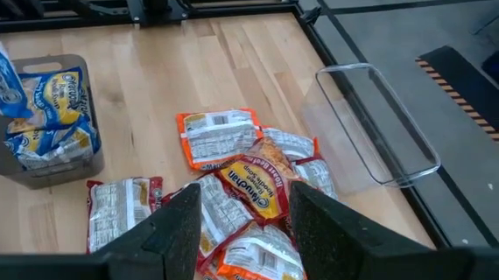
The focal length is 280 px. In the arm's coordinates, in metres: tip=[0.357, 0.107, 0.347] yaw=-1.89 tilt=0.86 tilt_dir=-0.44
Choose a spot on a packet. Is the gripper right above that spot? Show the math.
Packet: at (220, 133)
Spot straight below the gripper: (191, 273)
Error right in the picture ≈ 0.039 m
Error up in the picture ≈ 0.229 m
Picture right, in the arm's axes = (cos(yaw), sin(yaw)) = (cos(-1.89), sin(-1.89)) = (-0.314, -0.949)
Picture up, in the arm's axes = (-sin(yaw), cos(yaw)) = (0.949, -0.314)
Move = error right × picture right + error up × picture up = 0.039 × (-0.314, -0.949) + 0.229 × (0.949, -0.314) = (0.205, -0.109) m
Target = tip + move = (0.357, 0.107) + (0.205, -0.109) = (0.562, -0.002) m
Distance to move = √(0.205² + (-0.109)²) = 0.232 m
Lined up (within 0.02 m)? 0.232 ≥ 0.02, so no
